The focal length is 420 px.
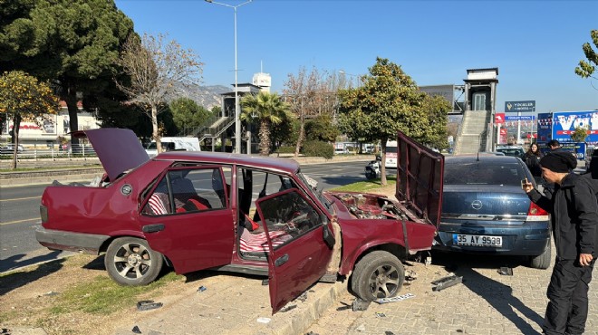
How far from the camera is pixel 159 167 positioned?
15.6 ft

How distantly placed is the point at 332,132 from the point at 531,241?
44.4 m

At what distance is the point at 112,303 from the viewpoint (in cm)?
421

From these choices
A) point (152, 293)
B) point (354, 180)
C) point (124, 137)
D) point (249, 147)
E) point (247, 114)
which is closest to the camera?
point (152, 293)

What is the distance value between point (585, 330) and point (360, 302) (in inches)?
86.3

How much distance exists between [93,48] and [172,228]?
31.0m

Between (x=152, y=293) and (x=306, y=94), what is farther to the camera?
(x=306, y=94)

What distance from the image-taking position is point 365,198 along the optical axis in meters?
6.27

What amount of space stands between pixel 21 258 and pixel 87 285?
2.39 meters

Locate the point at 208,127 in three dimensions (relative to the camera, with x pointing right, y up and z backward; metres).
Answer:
(-9.58, 4.28, -44.50)

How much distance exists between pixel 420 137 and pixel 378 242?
12673 millimetres

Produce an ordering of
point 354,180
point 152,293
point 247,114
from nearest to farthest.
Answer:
1. point 152,293
2. point 354,180
3. point 247,114

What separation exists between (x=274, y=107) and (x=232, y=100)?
13.7m

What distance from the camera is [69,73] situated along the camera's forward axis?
101ft

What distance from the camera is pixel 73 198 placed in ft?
15.8

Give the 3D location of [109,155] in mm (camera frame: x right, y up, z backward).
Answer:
(-2515, 162, -5551)

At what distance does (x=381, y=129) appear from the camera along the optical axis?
52.1 ft

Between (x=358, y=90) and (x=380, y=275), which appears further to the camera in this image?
(x=358, y=90)

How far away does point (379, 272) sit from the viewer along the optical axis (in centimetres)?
478

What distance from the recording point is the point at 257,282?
490 centimetres

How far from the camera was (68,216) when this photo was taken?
4781mm

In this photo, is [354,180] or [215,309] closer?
[215,309]

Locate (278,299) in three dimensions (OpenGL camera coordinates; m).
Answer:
(-0.17, -1.10, -3.49)
